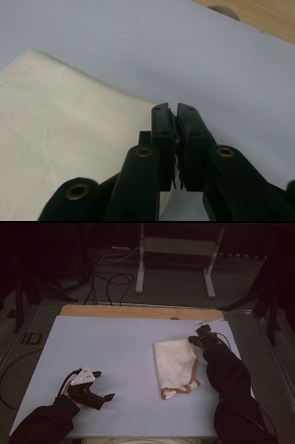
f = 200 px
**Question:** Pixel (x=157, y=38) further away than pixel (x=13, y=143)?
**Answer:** yes

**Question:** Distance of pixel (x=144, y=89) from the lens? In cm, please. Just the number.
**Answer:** 16.7

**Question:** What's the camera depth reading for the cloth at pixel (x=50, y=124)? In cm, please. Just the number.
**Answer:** 15.4

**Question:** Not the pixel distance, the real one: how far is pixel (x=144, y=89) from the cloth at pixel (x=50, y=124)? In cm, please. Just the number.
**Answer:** 7.9

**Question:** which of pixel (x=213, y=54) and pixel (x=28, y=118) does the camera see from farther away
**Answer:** pixel (x=213, y=54)

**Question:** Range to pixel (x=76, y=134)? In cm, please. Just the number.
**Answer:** 15.0

